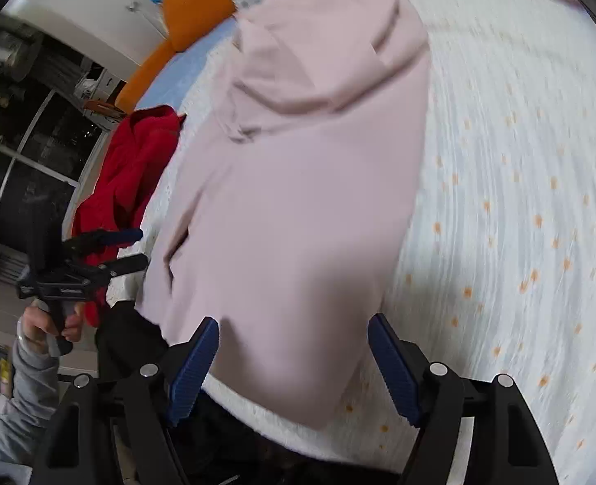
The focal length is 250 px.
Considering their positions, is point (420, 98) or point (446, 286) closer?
point (446, 286)

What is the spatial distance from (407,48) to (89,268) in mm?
362

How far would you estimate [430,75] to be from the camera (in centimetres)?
18.4

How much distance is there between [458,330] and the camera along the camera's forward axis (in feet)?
0.417

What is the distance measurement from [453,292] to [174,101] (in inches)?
31.83

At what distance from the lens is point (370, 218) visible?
0.167 metres

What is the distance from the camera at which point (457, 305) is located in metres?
0.133

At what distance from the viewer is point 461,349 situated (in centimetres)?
12.1

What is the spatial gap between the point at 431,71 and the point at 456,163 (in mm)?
118

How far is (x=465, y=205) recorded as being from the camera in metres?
0.147

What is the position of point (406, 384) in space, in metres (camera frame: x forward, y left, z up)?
(0.070, -0.038, -0.048)

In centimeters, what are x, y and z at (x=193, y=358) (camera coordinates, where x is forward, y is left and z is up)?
(8.3, 4.0, -4.4)

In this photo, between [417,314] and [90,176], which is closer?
[417,314]

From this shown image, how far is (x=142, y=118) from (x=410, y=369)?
0.628 metres

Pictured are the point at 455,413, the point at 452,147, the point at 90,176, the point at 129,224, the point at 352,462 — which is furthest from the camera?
the point at 90,176

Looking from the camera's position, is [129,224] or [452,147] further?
[129,224]

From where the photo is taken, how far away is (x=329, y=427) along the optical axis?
14.7 cm

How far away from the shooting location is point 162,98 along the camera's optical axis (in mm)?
732

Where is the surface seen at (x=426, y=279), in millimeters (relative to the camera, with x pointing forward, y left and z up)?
(148, -84, -24)

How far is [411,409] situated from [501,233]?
0.134 m

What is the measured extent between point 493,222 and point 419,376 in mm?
127

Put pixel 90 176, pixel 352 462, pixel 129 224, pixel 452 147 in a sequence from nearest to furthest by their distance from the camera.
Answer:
pixel 352 462 < pixel 452 147 < pixel 129 224 < pixel 90 176

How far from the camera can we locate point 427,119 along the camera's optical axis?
17.6 cm
